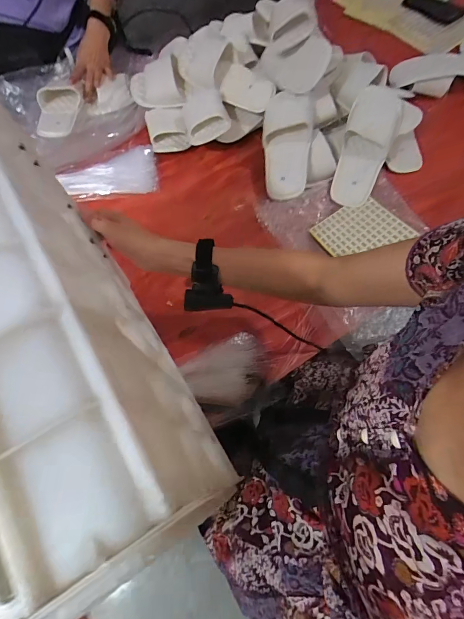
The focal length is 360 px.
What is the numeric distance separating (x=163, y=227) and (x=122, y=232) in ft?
1.063

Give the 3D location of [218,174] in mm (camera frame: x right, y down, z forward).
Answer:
(-31, -303, 816)

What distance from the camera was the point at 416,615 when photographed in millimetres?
203

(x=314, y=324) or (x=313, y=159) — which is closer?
(x=314, y=324)

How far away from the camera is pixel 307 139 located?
746 millimetres

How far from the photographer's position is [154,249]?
47.1 centimetres

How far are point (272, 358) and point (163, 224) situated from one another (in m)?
0.371

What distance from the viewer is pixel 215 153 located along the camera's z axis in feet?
2.725

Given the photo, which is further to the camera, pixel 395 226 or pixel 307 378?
pixel 395 226

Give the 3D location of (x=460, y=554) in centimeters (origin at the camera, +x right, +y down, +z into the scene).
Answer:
(11.6, 12.4, 18.4)

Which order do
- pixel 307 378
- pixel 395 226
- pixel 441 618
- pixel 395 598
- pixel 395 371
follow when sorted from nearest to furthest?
1. pixel 441 618
2. pixel 395 598
3. pixel 395 371
4. pixel 307 378
5. pixel 395 226

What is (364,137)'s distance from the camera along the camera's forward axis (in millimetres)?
741

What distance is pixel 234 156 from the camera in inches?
32.69

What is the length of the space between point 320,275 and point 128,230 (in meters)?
0.248

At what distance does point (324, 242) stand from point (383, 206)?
0.151 m

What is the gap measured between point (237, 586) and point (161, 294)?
1.557 feet

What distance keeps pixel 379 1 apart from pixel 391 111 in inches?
20.88

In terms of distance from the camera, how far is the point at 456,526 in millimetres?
190

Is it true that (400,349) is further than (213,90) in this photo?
No

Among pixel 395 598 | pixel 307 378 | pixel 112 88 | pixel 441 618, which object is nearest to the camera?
pixel 441 618

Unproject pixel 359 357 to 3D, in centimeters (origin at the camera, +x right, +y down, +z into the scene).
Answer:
(22.0, 8.3, 62.9)

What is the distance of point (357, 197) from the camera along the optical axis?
747 mm

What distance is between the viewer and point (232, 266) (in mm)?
466
